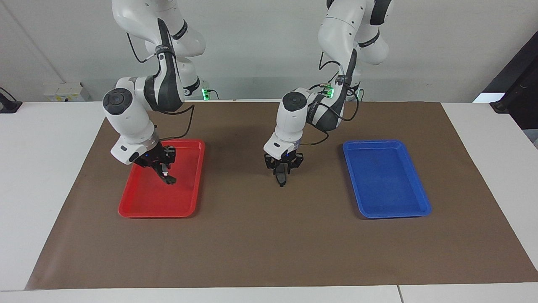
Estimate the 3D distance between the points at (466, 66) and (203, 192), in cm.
209.6
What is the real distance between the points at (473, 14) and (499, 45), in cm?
39.2
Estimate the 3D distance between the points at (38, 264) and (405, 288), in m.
1.14
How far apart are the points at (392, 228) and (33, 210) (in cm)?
125.2
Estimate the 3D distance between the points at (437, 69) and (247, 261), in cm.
197.2
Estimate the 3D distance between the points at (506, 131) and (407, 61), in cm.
87.4
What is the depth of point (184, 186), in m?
0.97
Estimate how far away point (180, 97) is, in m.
0.71
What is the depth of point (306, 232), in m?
0.88
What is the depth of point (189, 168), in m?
1.02
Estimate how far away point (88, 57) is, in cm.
169.6
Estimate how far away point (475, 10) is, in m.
1.56
